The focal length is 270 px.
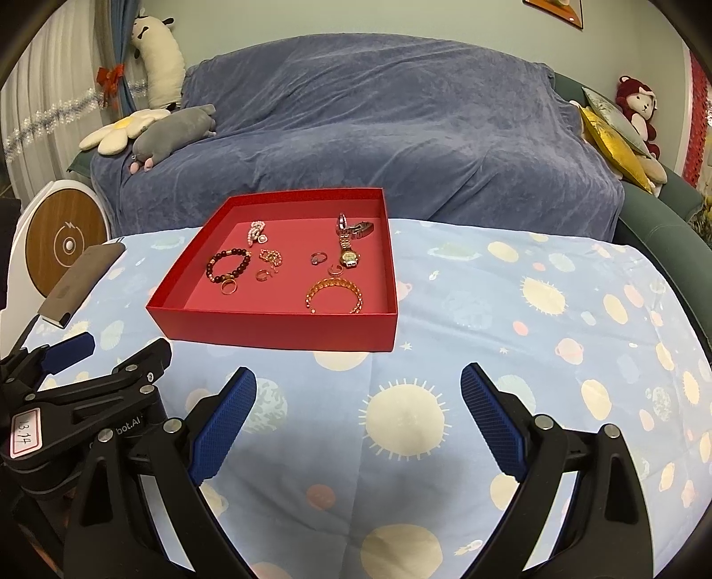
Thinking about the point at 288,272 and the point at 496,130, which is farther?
the point at 496,130

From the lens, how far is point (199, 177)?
76.0cm

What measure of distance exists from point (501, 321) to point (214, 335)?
0.284 m

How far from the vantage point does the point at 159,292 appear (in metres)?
0.231

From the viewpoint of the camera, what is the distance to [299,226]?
0.393 metres

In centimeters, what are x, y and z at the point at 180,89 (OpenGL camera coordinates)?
(-104.9, 119.1, -105.0)

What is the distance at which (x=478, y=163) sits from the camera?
0.714 m

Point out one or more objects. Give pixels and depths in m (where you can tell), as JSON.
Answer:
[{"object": "dark bead bracelet", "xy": [226, 266]}, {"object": "gold bangle", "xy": [334, 295]}, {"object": "gold watch", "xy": [347, 250], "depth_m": 0.333}, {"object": "red box", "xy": [276, 330], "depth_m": 0.219}]

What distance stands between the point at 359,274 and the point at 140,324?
0.279 metres

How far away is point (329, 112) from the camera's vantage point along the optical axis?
3.109 ft

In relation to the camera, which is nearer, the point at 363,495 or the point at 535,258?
the point at 363,495

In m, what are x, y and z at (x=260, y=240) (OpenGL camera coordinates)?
(-0.135, 0.068, -0.364)

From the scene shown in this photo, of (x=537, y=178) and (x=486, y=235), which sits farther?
(x=537, y=178)

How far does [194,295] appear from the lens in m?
0.290

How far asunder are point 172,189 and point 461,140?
40.34 inches

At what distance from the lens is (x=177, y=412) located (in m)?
0.186

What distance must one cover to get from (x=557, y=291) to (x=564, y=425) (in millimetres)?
182

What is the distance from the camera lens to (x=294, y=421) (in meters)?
0.190
